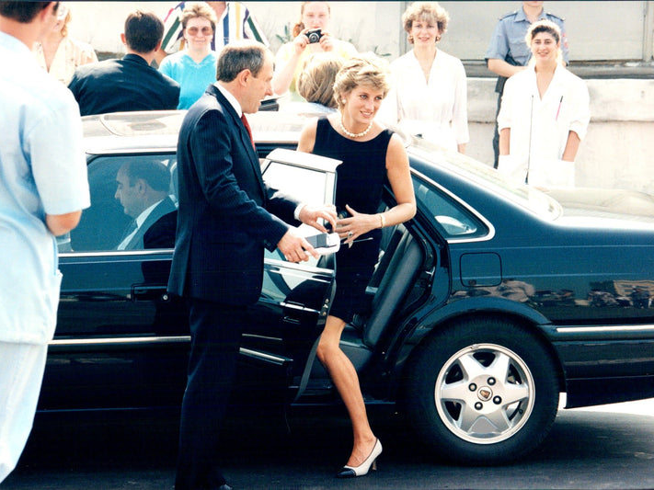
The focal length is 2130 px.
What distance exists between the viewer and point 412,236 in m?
9.15

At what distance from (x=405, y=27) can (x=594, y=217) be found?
17.1 ft

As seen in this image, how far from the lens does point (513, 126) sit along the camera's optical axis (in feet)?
46.6

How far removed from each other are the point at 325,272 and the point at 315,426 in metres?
2.33

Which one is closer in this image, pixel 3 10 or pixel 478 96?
pixel 3 10

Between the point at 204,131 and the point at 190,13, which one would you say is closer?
the point at 204,131

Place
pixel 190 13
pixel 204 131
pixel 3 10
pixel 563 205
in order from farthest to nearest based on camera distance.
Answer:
1. pixel 190 13
2. pixel 563 205
3. pixel 204 131
4. pixel 3 10

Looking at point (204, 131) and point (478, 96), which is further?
point (478, 96)

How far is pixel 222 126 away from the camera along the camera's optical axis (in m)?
7.88

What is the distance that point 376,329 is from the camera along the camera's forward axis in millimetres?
9291

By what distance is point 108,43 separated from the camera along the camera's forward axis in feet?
37.6

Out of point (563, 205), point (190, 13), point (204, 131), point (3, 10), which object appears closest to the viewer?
point (3, 10)

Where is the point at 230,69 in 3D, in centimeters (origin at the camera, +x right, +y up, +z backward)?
(-37, 67, -815)

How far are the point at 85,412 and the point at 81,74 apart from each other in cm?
382

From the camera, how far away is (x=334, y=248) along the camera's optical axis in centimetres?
807

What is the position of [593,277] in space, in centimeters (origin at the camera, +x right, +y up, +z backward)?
(112, -13, -893)

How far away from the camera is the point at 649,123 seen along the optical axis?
20.2m

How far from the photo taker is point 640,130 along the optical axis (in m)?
20.3

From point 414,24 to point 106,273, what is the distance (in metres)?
6.04

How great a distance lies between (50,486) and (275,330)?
1161 mm

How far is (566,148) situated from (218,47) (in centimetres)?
265

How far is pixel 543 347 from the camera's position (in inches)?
353

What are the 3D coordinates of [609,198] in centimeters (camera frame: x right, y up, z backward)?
(139, 23, -1049)
